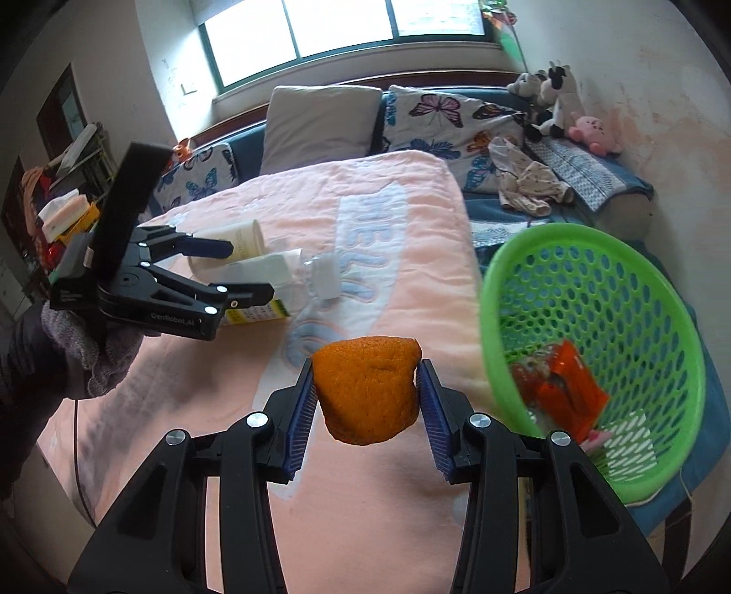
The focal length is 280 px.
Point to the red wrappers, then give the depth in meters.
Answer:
(562,379), 0.261 meters

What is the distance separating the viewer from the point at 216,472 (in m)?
0.062

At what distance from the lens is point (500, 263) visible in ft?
0.678

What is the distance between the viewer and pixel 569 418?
9.76 inches

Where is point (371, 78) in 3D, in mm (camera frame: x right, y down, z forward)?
(20, -1154, 1181)

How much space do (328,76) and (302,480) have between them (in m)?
2.002

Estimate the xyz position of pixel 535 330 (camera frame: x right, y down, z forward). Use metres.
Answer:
(0.233, 0.050, 0.340)

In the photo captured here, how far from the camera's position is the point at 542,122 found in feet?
2.767

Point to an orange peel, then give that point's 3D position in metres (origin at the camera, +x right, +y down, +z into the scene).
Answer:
(368, 389), at (0.000, 0.036, 0.104)

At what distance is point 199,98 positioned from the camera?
4.333 ft

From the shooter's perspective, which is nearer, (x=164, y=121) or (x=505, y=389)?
(x=505, y=389)

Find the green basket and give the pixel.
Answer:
(640, 283)

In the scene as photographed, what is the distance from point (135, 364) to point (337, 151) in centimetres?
103.2

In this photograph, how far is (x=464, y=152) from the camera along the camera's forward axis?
3.029 ft

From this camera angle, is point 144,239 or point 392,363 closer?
point 392,363

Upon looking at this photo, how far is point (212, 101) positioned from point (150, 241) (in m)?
2.128

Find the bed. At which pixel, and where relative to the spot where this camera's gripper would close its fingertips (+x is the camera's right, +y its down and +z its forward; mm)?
[389, 229], offset (23, -112, 190)

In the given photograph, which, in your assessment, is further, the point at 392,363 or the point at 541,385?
the point at 541,385

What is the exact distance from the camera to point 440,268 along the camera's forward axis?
10.01 inches

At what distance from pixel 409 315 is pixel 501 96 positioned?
1255 mm

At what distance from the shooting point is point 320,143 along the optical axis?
101.1 centimetres
